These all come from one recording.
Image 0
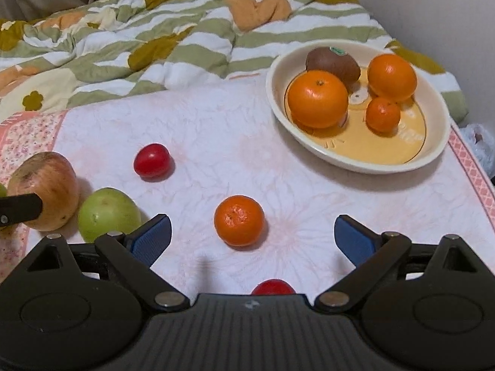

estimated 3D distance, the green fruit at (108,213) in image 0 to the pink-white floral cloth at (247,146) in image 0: 5.6 inches.
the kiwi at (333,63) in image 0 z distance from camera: 11.1 inches.
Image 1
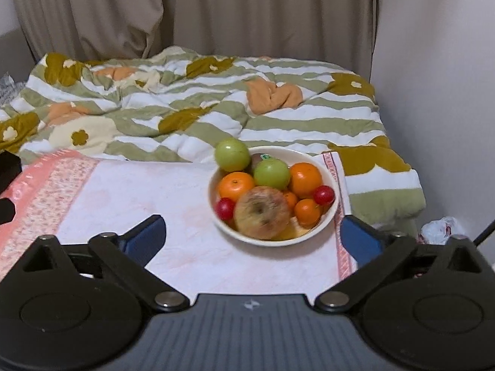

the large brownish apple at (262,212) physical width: 2.9 inches.
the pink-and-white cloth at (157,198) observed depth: 17.6 inches.
